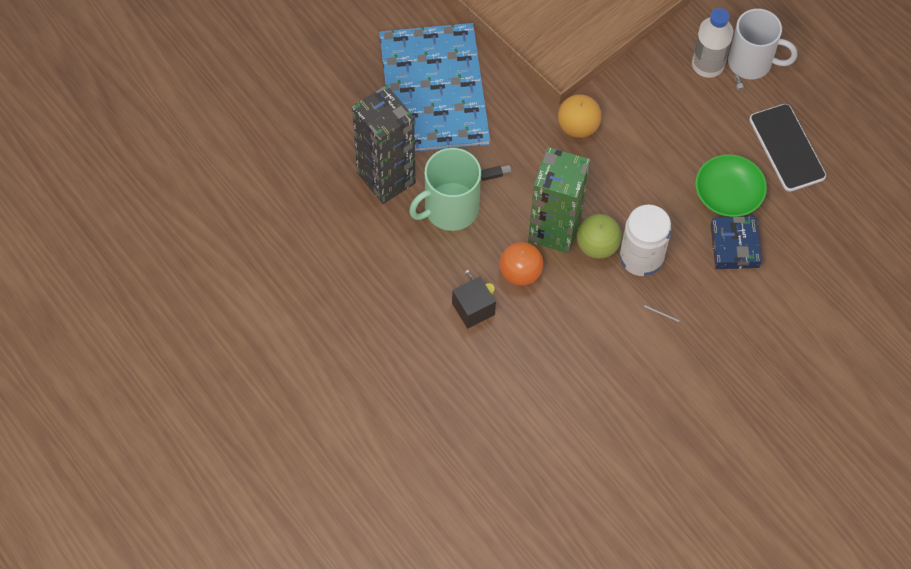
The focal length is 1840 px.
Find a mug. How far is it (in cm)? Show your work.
Pixel: (757, 44)
Endpoints: (741, 15), (769, 70)
Apparent size = √((769 - 741)² + (70 - 15)²) = 62 px
Physical size ≈ 10.4 cm
Distance from the camera = focal length × physical size / apparent size = 1840 × 10.4 / 62 = 308.6 cm
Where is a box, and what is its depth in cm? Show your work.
Pixel: (558, 200)
Endpoints: (533, 193), (582, 207)
Apparent size = √((582 - 533)² + (207 - 193)²) = 51 px
Physical size ≈ 8.0 cm
Distance from the camera = focal length × physical size / apparent size = 1840 × 8.0 / 51 = 288.6 cm
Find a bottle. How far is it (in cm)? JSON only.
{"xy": [712, 44], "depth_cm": 305.8}
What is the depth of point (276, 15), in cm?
319.3
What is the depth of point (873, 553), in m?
2.78
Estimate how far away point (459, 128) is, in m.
3.08
